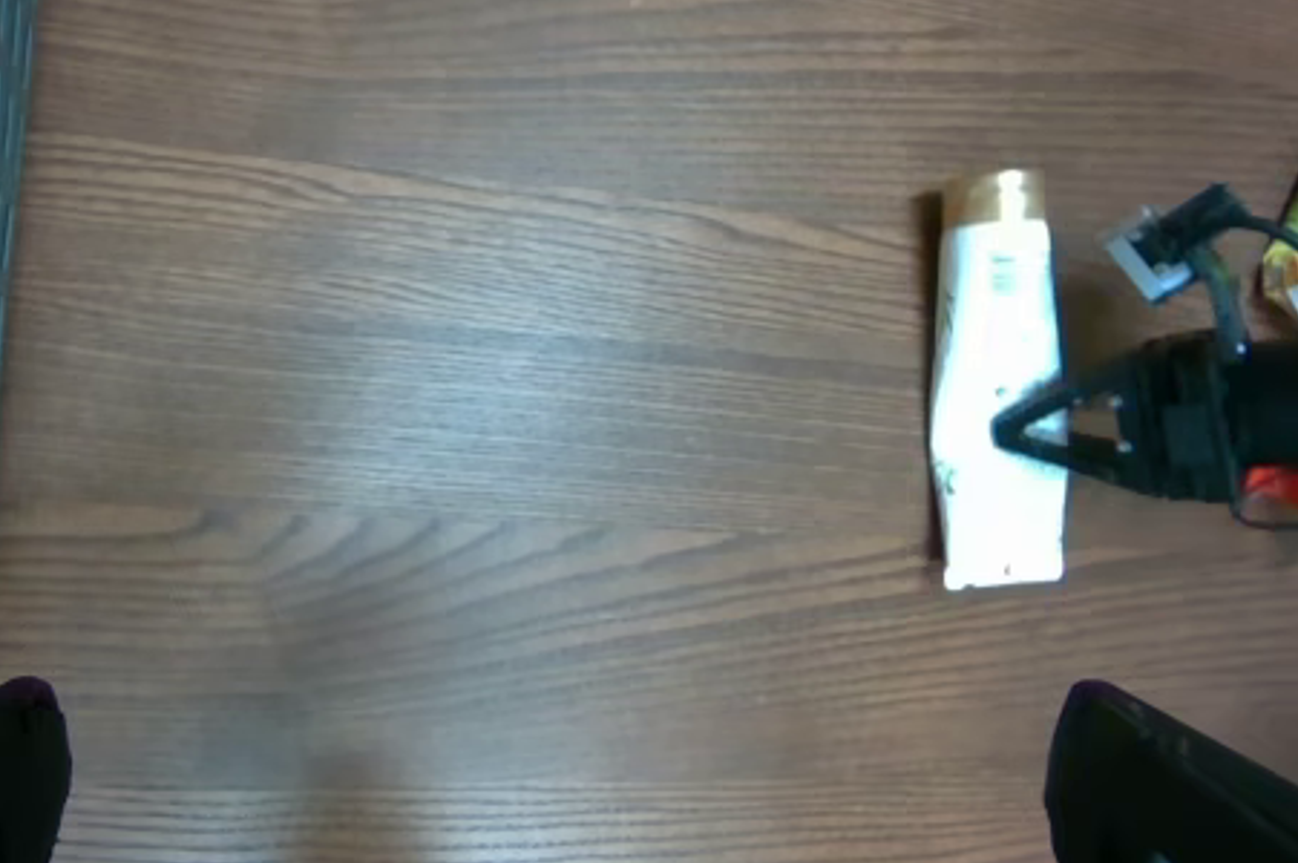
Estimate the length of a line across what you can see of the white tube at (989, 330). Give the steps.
Physical size ≈ 20.8 cm
Opposite edges: (981, 178), (1005, 586)
Size in the image = √((1005 - 981)² + (586 - 178)²) = 409 px
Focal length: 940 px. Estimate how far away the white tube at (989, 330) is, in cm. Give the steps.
Distance from the camera = focal length · physical size / size in the image = 940 · 20.8 / 409 = 47.8 cm
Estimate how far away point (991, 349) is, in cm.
46.1
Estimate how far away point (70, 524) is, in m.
0.403
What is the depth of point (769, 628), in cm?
46.8
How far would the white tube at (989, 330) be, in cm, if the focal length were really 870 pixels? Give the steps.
Distance from the camera = focal length · physical size / size in the image = 870 · 20.8 / 409 = 44.2 cm
